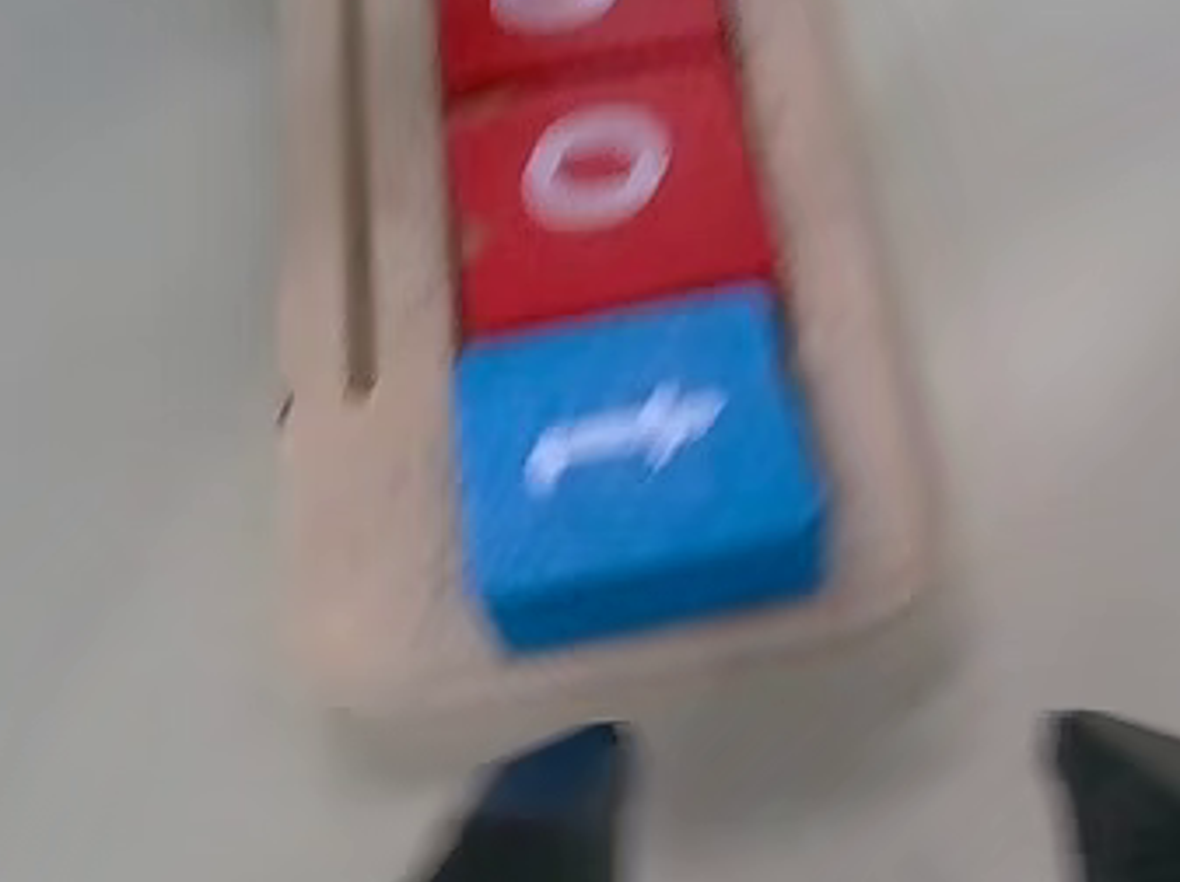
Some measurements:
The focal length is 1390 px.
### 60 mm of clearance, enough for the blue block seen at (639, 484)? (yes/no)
Yes

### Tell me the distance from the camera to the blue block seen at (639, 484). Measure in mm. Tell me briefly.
Maybe 126 mm.

